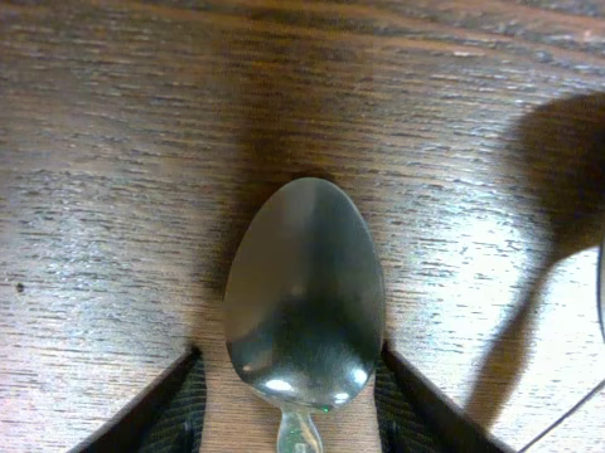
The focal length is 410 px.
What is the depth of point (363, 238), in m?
0.070
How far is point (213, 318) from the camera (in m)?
0.087
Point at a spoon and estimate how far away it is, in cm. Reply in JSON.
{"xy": [305, 290], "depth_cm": 6.8}
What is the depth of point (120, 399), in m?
0.106
